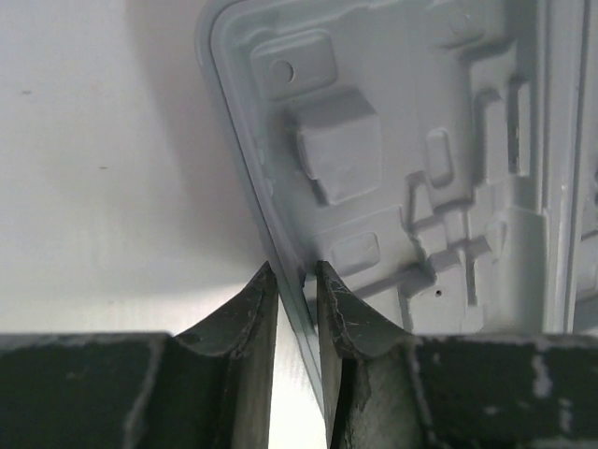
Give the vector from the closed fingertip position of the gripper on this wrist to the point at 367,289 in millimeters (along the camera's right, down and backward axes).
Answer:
(31, 10, -12)

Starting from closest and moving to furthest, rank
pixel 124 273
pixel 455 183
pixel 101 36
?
1. pixel 101 36
2. pixel 124 273
3. pixel 455 183

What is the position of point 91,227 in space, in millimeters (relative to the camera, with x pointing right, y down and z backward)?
(-73, 1, -126)

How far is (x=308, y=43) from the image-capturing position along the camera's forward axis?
4.77 inches

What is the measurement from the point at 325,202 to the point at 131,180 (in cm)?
7.0

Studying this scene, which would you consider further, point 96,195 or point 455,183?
point 455,183

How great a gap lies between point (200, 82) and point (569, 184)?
0.532 ft

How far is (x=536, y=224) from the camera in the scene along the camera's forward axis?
0.17 metres

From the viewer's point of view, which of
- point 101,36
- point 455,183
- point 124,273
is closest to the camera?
point 101,36

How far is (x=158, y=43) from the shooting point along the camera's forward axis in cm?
11.2

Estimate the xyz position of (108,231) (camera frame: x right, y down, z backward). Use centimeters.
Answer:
(-6.8, 0.2, -12.8)

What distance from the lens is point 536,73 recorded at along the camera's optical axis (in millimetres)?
144

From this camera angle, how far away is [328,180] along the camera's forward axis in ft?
0.42

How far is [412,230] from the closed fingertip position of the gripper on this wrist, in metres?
0.05

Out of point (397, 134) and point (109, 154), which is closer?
point (109, 154)

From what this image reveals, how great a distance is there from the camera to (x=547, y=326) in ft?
0.61

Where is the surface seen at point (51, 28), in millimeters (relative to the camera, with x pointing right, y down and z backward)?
(-72, -56, -104)

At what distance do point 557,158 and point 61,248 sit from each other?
0.658 ft

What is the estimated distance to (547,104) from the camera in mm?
147

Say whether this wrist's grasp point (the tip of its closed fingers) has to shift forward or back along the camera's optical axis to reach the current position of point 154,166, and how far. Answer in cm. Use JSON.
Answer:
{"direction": "back", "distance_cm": 2.5}

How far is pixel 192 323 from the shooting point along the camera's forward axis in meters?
0.15

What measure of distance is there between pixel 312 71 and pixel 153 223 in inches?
3.06

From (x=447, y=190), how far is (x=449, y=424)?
0.459ft

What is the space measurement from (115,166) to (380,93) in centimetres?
9.7

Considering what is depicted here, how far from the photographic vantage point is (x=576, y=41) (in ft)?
0.46

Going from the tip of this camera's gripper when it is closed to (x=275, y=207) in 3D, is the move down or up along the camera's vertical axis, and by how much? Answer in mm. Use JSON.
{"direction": "up", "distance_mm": 25}

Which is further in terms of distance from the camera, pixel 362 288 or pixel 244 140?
pixel 362 288
